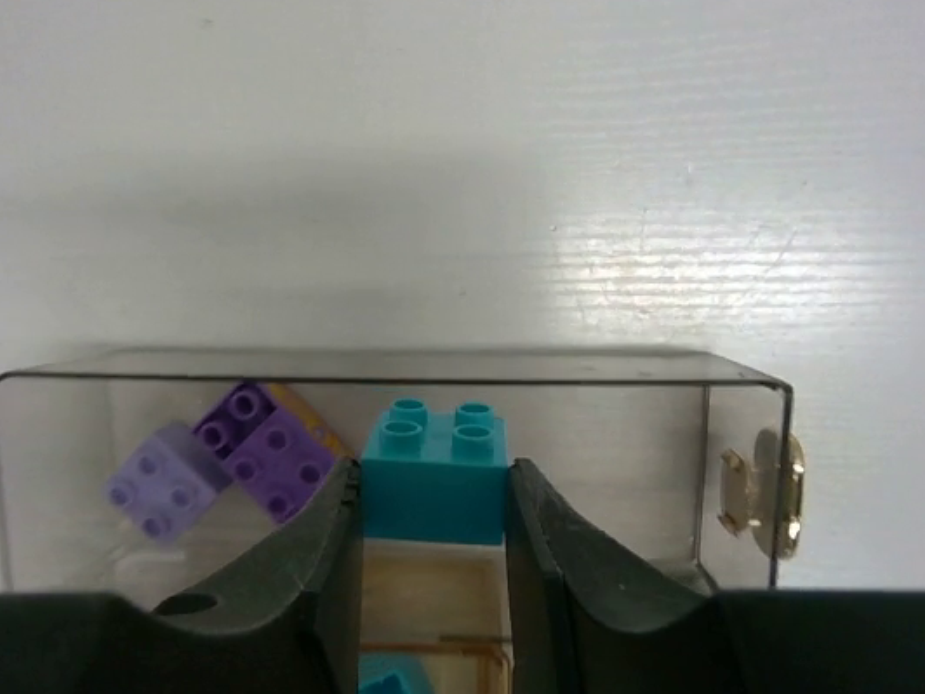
(1) Find the purple block seen at [173, 477] in the image. Is the teal brick seen at [432, 467] to the right or left of it?
Solution: Right
(2) Looking at the gripper camera image, is the purple block seen at [173, 477] narrower than 10 mm?
Solution: No
(3) Relative to where the teal brick seen at [432, 467] is, is the purple block seen at [173, 477] closer to the lens or farther from it?
Solution: Farther
